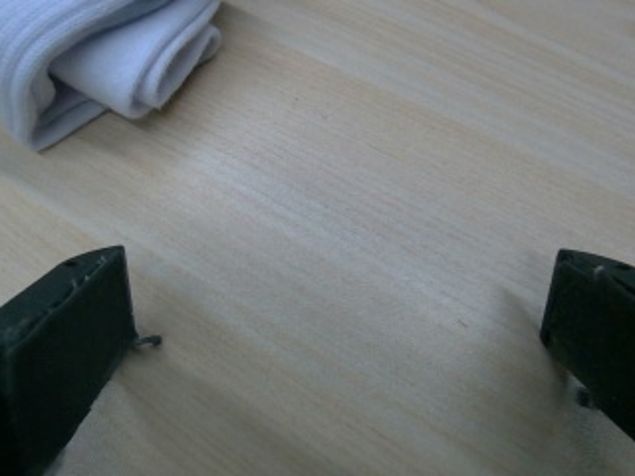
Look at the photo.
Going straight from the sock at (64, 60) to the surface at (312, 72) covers 66 mm.
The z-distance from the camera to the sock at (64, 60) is 100 mm.
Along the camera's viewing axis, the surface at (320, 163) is 116 mm out.
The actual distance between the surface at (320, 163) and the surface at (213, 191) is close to 29 mm.
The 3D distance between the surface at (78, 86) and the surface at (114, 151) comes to 18 mm.
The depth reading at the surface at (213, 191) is 112 mm.
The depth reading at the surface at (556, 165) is 119 mm.
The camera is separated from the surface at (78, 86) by 105 mm.
